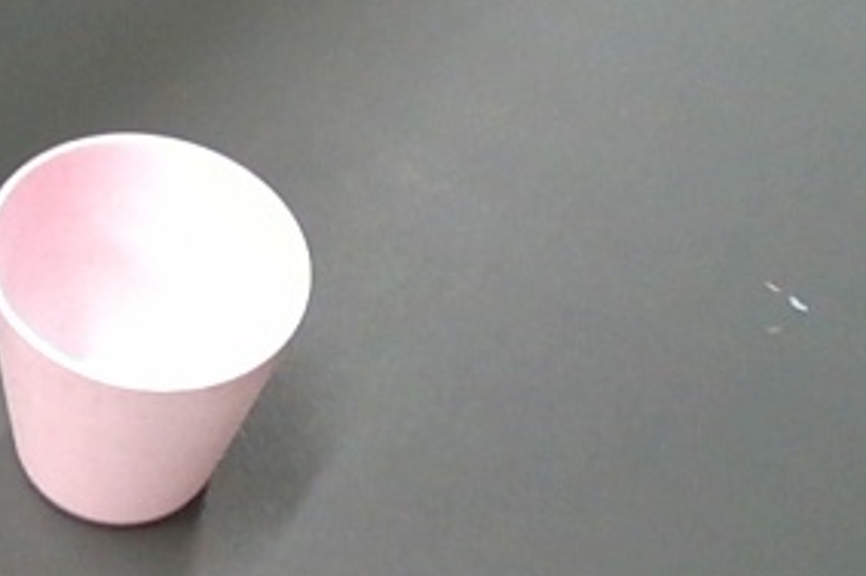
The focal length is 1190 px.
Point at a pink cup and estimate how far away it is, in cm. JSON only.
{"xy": [148, 268], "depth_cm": 31.8}
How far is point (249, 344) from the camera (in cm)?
29.9
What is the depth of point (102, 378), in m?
0.249
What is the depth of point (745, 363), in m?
0.401
